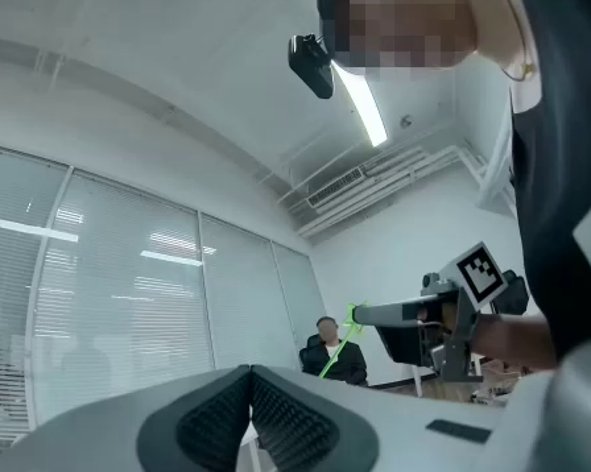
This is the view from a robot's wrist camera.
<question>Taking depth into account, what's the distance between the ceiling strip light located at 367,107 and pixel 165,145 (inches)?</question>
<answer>73.7 inches</answer>
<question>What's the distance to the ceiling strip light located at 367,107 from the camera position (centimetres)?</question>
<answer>170.5 centimetres</answer>
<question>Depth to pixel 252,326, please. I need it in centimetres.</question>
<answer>151.0 centimetres</answer>
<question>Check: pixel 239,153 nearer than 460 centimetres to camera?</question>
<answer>Yes</answer>
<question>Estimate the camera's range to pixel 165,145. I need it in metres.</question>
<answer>1.573 metres</answer>
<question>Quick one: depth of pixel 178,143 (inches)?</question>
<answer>68.8 inches</answer>
